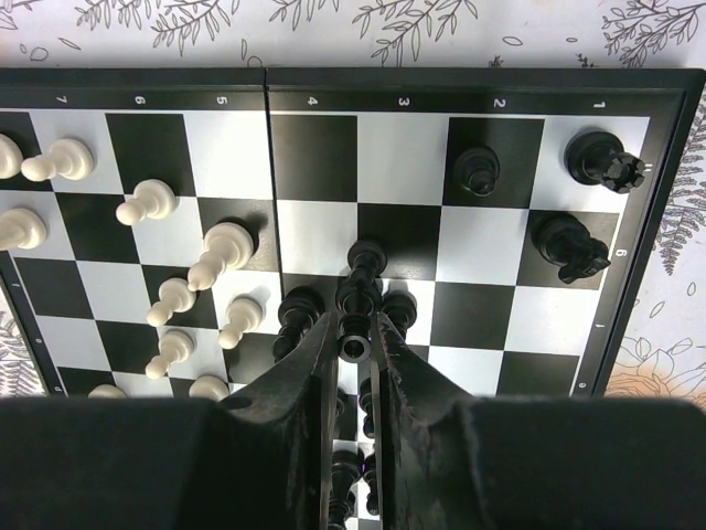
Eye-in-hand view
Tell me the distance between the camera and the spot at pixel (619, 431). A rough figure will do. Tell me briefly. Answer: The depth is 3 centimetres.
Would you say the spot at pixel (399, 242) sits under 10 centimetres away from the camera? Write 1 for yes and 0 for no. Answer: 0
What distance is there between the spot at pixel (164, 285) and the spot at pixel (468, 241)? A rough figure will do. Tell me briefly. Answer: Looks like 13 centimetres.
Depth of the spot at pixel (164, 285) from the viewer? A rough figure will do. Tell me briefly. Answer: It's roughly 19 centimetres from the lens.
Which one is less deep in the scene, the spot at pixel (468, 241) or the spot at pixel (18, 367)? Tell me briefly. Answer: Closer: the spot at pixel (468, 241)
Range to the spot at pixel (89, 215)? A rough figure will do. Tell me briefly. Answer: Maybe 18 centimetres.
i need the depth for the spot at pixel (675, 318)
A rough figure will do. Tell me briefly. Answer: 19 centimetres, roughly.
